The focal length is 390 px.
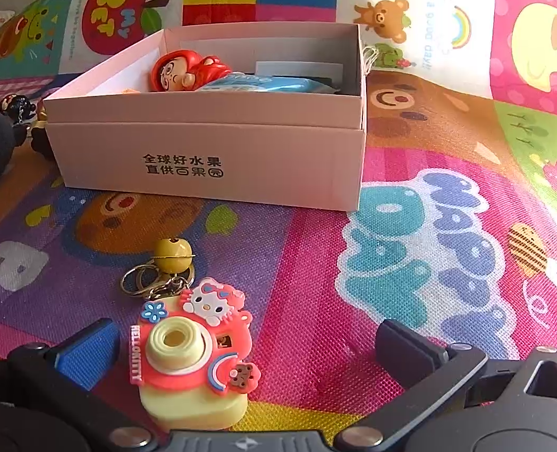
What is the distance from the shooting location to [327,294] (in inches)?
7.00

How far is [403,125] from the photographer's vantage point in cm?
30.2

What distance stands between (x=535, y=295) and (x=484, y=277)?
0.032m

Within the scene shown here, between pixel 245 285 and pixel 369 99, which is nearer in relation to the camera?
pixel 245 285

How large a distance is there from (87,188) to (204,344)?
0.549 ft

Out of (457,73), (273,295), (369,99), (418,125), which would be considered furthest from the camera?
(457,73)

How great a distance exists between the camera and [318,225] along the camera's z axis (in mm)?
215

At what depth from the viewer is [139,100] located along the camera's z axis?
7.83 inches

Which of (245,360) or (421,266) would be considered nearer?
(245,360)

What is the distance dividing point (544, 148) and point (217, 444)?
440 mm

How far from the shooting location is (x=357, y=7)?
42.0cm

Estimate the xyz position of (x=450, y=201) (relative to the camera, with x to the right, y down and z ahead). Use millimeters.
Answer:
(105, -15, 225)

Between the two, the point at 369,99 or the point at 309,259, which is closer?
the point at 309,259

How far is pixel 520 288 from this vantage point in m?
0.172

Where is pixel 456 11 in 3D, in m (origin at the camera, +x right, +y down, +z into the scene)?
(0.224, -0.261, 0.396)

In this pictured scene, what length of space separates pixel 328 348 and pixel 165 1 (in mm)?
490

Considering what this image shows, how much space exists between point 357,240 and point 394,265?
25 mm

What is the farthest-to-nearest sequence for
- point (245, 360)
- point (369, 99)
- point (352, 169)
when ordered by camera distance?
1. point (369, 99)
2. point (352, 169)
3. point (245, 360)

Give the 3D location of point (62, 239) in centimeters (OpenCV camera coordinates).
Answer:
(-12.9, 0.8, 21.1)

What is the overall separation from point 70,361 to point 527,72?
54.3 cm

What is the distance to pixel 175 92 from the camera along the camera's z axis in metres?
0.194

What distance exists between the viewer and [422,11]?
40.6 centimetres

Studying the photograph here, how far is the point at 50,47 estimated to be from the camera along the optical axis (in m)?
0.490
